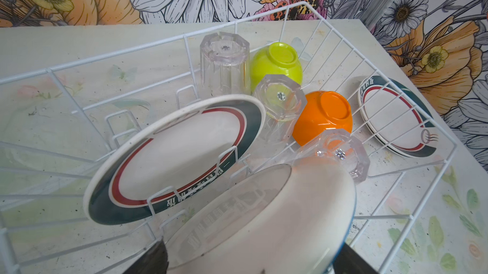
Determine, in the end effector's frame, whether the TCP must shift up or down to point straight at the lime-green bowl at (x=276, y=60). Up.
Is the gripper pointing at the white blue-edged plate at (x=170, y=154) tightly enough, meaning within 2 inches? No.
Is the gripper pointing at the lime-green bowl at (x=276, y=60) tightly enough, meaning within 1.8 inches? No.
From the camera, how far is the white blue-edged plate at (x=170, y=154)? 6.0 inches.
